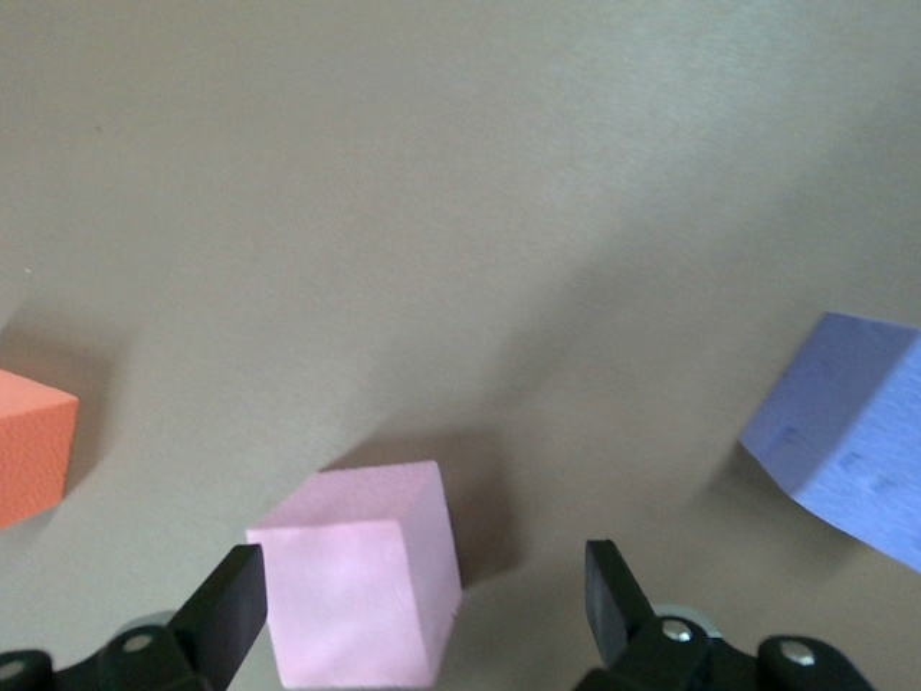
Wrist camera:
Query: Looking through the gripper camera, what's the vertical distance between the gripper's aim line and the pink block near <363, 582>, in meters? Return JSON. Positive means down.
Result: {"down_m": 0.022}
Query: What is the projected distance from the fingertips to the orange block near <36, 411> along the approach direction, in meters? Return JSON.
Result: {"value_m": 0.085}
Query: How far to the side of the end effector does the orange block near <36, 411> lie, in meters? Return JSON. Use signs: + is right.
Result: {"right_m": -0.178}
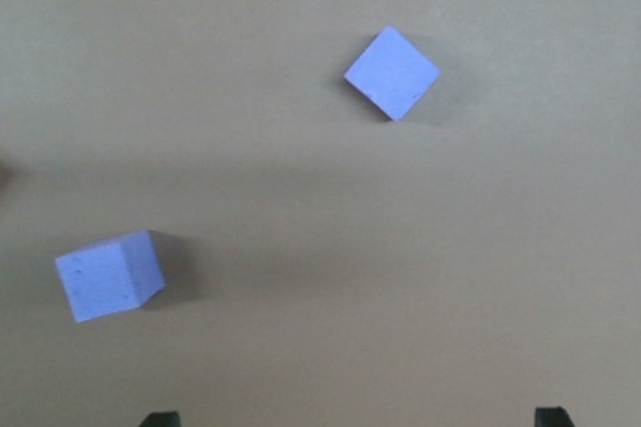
Query: Looking through the gripper camera, what's the vertical distance between the gripper's aim line and the light blue block near <390, 71>, in meters? Return JSON. Count down as positive.
Result: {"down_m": -0.127}
Query: What is the projected distance from the fingertips to the light blue block near <390, 71> along the approach direction, in meters? Return JSON.
Result: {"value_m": 0.368}
Query: How far to the side of the end effector does the light blue block near <390, 71> lie, in meters? Return JSON. Count right as positive.
Result: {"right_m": 0.006}
